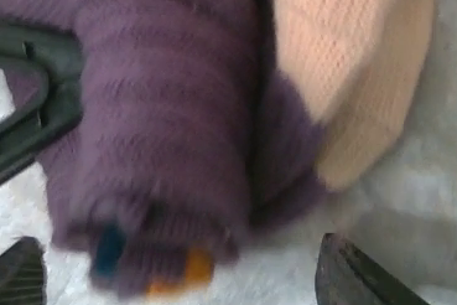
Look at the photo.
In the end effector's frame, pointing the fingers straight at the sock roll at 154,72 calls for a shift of 0.5 cm left and 3.8 cm up.
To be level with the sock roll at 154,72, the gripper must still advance 0.5 cm.
